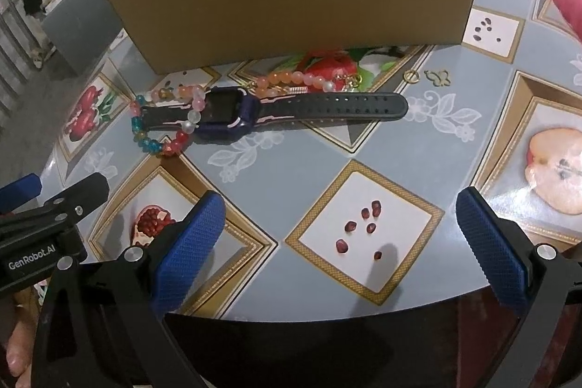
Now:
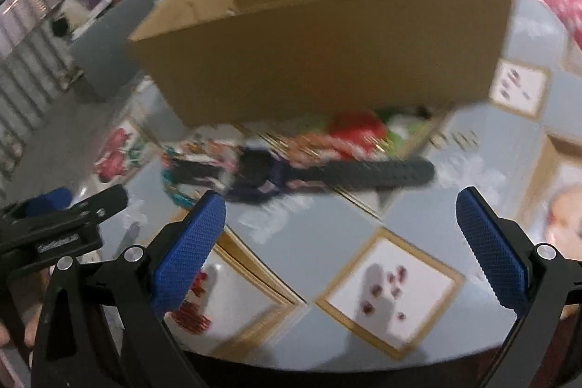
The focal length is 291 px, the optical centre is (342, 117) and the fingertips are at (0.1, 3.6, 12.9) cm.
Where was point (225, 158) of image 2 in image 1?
[194, 98]
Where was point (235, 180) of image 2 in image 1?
[203, 119]
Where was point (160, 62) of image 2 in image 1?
[133, 8]
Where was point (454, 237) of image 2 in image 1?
[430, 171]
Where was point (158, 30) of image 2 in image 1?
out of view
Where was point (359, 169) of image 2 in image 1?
[330, 103]
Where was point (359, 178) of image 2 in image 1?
[330, 113]
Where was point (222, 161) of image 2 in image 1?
[191, 102]
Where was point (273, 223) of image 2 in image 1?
[242, 161]
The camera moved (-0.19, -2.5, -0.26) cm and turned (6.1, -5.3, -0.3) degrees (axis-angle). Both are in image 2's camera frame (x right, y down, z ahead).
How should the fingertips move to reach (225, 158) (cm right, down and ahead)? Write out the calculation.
Match in image 1: (194, 98)
Lens distortion: too large to triangulate
Depth by eye ~ 22.5 cm
Right of the camera ~ -9.6 cm
Down from the camera ~ 3.4 cm
From the fingertips = (right, down, depth) - fingertips = (-9.6, 3.4, 22.5) - (0.1, 3.6, 12.9) = (-9.7, -0.2, 9.6) cm
Is that point where the fingertips would close? no
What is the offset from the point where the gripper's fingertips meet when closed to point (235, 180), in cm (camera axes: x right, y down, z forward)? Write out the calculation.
Match in image 1: (203, 119)
Lens distortion: too large to triangulate
Depth by eye ~ 20.3 cm
Right of the camera ~ -8.0 cm
Down from the camera ~ 4.8 cm
From the fingertips = (right, down, depth) - fingertips = (-8.0, 4.8, 20.3) - (0.1, 3.6, 12.9) = (-8.1, 1.2, 7.4) cm
Is that point where the fingertips would close? no
